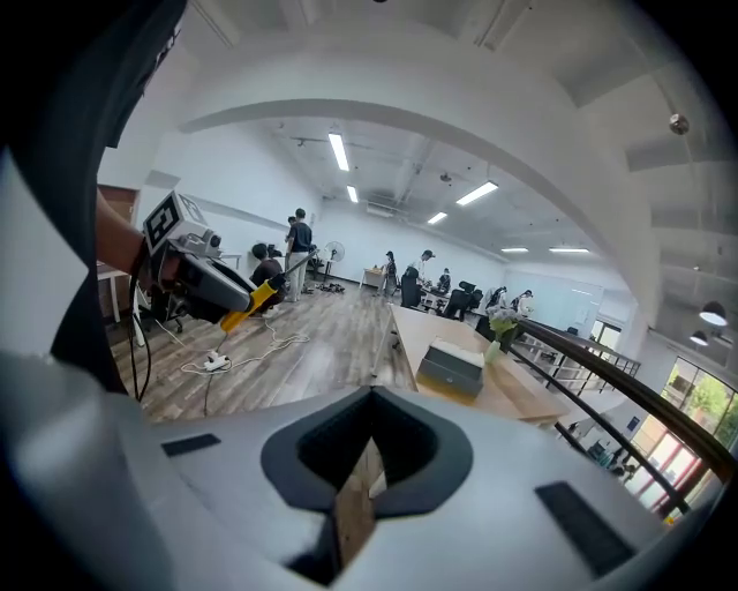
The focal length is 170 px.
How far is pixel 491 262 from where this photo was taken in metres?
5.907

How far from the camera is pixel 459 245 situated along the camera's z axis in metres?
5.900

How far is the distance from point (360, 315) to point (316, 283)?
2.246 metres

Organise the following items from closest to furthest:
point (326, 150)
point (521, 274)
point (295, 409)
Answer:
point (295, 409) → point (326, 150) → point (521, 274)

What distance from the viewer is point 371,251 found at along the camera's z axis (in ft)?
19.991

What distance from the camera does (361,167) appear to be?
385.4cm

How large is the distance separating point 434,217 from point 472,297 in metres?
2.884

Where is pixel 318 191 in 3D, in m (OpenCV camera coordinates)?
(-1.781, -3.613, 5.230)

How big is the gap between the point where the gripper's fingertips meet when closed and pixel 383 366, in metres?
2.003

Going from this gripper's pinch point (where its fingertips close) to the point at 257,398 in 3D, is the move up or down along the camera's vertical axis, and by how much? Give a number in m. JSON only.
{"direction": "down", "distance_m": 0.694}

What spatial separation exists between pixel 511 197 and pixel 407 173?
2590 millimetres

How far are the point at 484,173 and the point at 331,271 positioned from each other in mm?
5405

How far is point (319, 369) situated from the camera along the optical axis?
159.6cm

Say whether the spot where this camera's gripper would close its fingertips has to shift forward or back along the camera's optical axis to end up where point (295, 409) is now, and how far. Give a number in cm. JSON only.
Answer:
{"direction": "back", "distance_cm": 3.7}

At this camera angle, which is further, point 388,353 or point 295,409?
point 388,353

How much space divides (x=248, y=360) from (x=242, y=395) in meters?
0.434

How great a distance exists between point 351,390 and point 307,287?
14.447 feet

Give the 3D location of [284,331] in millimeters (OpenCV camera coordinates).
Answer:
(-1119, 440, 2078)

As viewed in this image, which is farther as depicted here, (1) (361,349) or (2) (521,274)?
(2) (521,274)

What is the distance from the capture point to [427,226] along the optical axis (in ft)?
19.287

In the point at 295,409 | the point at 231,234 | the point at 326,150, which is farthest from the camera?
the point at 326,150

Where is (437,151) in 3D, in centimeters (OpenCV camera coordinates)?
(129.5, -285.7, 269.9)

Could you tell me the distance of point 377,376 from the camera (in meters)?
1.740

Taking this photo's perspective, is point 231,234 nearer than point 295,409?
No

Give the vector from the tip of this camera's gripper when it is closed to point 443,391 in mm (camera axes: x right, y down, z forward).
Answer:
(252, 268, 420)

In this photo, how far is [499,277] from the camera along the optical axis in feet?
19.496

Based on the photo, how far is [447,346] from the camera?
736 mm
